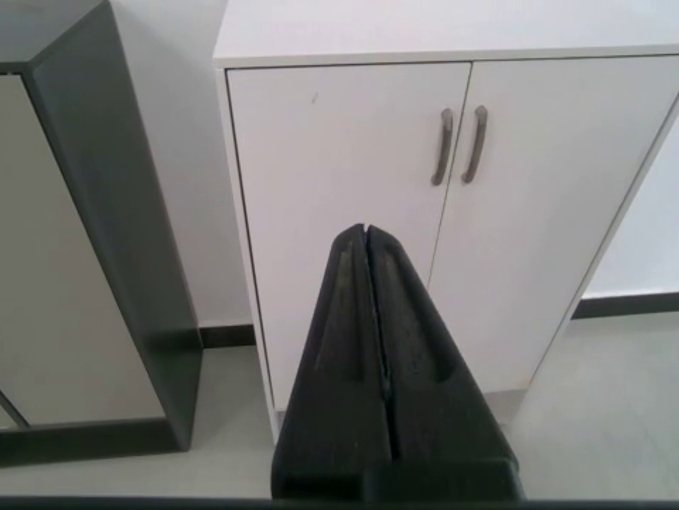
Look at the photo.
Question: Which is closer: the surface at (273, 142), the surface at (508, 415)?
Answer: The surface at (273, 142).

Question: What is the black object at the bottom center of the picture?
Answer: A robot gripper

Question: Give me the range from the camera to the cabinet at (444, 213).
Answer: 59.8 centimetres.

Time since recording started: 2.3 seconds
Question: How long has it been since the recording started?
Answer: It has been 2.3 seconds since the recording started.

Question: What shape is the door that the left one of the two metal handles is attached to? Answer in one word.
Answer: Rectangular

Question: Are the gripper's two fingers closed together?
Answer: Yes, the two fingers are pressed together.

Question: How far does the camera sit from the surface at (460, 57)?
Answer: 46.9 centimetres.

